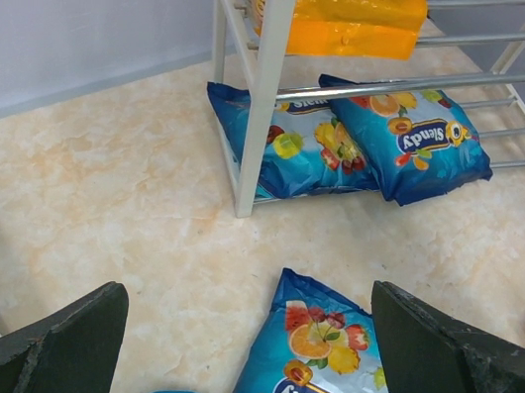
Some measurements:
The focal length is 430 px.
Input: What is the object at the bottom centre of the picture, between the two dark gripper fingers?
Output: A blue packet with fruit pictures
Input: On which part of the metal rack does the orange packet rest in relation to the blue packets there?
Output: The orange packet is on the shelf above the blue packets.
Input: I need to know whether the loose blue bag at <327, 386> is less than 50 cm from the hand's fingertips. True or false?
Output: true
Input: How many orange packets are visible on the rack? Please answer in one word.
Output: One
